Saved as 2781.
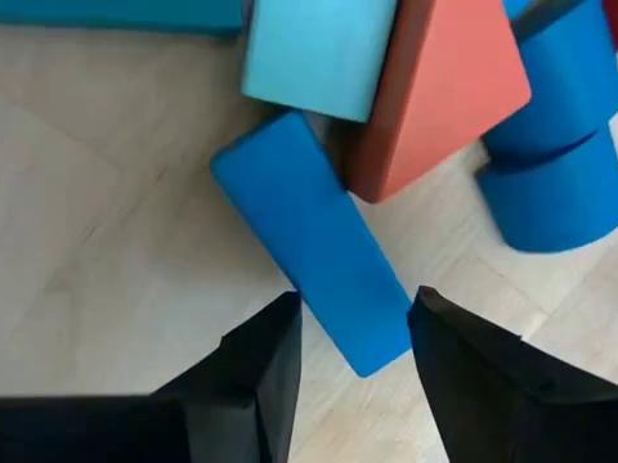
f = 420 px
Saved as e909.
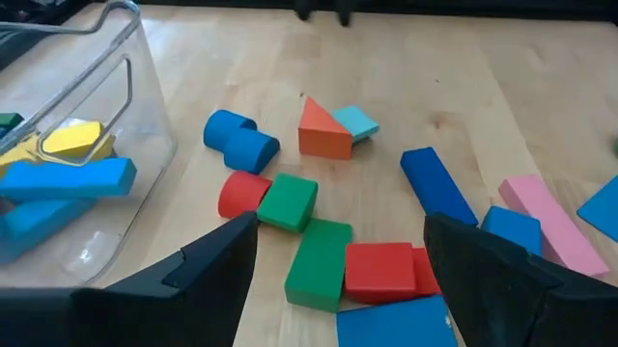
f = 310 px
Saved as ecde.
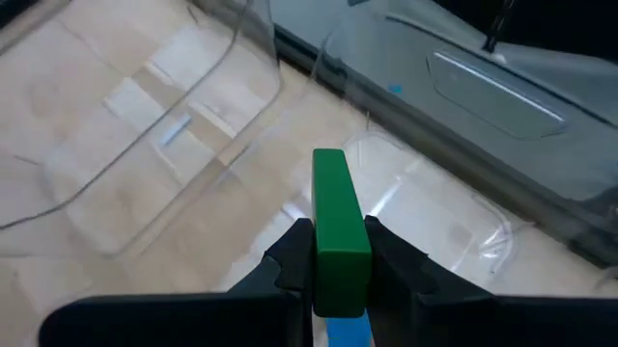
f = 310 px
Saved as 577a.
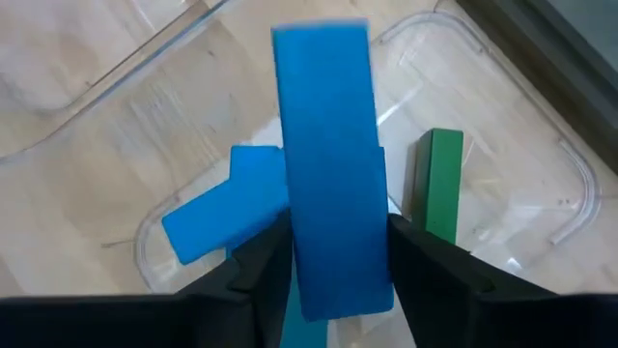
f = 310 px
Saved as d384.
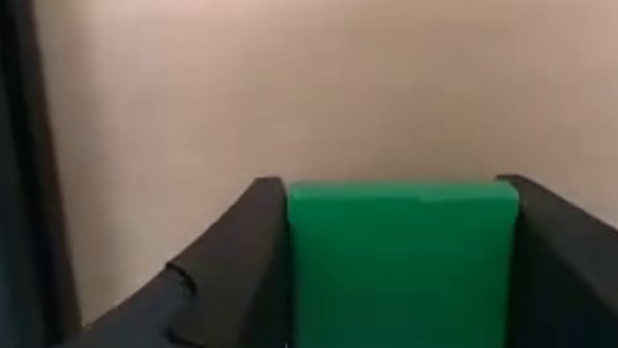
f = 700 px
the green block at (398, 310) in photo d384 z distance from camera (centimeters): 9.1
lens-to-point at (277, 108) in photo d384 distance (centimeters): 11.8
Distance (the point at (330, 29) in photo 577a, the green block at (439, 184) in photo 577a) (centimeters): 8.8
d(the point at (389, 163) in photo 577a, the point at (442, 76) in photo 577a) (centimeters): 5.8
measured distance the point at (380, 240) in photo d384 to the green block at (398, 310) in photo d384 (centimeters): 1.0
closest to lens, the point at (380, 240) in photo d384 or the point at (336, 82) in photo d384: point at (380, 240) in photo d384
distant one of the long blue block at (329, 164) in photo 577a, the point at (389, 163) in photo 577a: point at (389, 163) in photo 577a
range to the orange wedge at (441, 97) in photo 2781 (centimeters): 8.6
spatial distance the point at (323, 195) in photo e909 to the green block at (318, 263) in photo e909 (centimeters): 6.4
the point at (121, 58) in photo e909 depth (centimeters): 17.6
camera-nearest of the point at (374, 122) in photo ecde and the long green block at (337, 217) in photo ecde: long green block at (337, 217) in photo ecde
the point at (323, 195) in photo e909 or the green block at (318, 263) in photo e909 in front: green block at (318, 263) in photo e909
